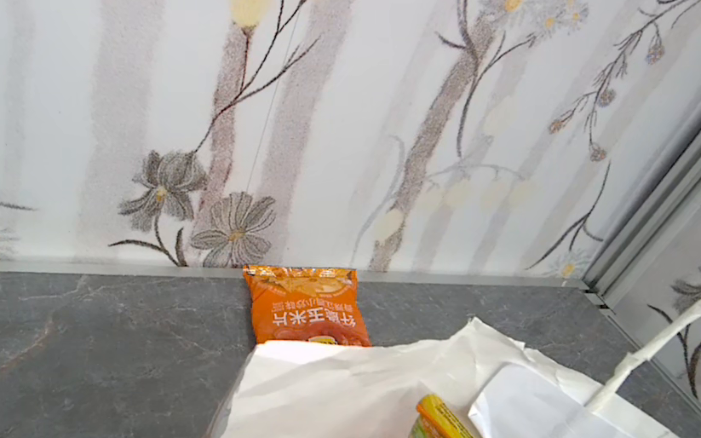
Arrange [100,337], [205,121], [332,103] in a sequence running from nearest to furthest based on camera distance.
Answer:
[100,337], [205,121], [332,103]

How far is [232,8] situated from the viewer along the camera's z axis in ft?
1.71

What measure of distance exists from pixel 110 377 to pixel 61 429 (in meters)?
0.07

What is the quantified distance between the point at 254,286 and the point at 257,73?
8.33 inches

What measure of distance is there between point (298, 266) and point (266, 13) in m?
0.31

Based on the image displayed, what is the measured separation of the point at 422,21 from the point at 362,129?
0.12m

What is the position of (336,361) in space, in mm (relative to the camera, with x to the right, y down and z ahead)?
(-8, 56, 245)

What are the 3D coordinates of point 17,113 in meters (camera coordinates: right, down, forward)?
(-0.304, -0.093, 0.472)

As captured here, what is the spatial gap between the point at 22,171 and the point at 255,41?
25.7 cm

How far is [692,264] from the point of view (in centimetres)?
92.0

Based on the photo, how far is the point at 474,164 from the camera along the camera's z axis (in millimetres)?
775

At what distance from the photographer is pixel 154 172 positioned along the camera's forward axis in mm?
573

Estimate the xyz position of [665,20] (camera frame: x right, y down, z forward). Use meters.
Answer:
(0.333, -0.206, 0.773)

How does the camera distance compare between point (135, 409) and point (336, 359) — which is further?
point (135, 409)

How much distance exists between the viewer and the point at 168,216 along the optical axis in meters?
0.61

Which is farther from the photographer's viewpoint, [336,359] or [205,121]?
[205,121]

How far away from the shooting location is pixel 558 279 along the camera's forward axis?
3.150ft

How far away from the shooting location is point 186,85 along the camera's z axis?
21.29 inches

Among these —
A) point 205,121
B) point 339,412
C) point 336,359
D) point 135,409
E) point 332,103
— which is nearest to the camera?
point 336,359

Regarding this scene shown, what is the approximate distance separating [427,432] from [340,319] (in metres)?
0.33

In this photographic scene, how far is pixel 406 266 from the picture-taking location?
0.82 metres

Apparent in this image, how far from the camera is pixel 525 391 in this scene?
0.926 feet
